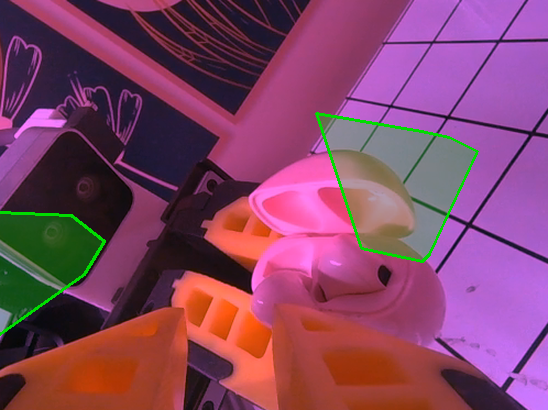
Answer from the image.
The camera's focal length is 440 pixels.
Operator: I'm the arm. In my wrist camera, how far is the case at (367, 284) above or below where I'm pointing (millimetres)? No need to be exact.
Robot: 3 mm up
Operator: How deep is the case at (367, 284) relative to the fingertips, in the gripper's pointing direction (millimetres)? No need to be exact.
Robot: 10 mm
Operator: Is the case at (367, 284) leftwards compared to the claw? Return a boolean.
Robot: false
